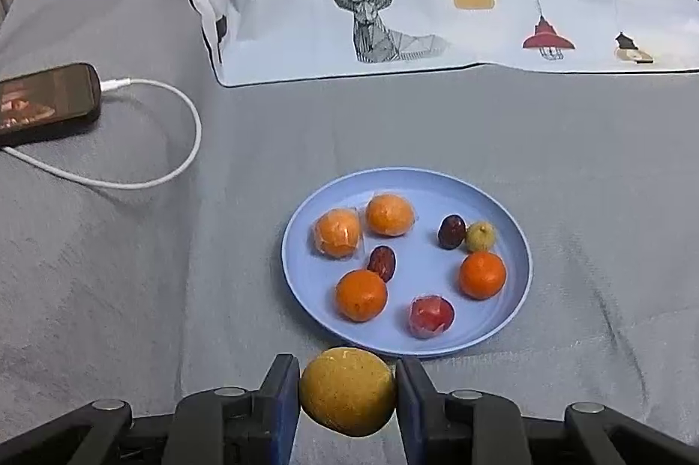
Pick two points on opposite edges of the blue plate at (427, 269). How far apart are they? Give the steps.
Actual span ~ 20.0 cm
Edge pixels: (282, 253), (531, 270)
Span in the image = sqrt((531 - 282)**2 + (270 - 253)**2) = 250 px
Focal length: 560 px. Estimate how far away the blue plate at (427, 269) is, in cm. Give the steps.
Depth = focal length * actual span / span in the image = 560 * 20.0 / 250 = 44.8 cm
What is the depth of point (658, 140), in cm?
58.8
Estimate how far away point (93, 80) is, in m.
0.36
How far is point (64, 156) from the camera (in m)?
0.33
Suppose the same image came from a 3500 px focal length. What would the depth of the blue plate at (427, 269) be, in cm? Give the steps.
Depth = focal length * actual span / span in the image = 3500 * 20.0 / 250 = 280.0 cm
